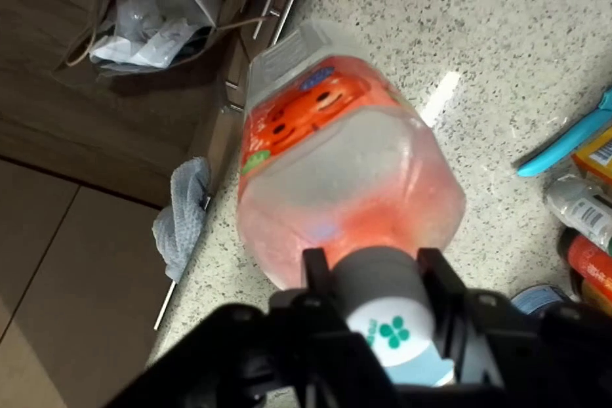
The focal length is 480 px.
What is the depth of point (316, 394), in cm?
9.5
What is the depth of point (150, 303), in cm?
94.5
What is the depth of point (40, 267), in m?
0.899
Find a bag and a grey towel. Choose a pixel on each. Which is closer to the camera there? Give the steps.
Bag: at (147, 33), depth ~ 73.0 cm
Grey towel: at (183, 216), depth ~ 55.2 cm
Compare the depths: 55.2 < 73.0
Closer: grey towel
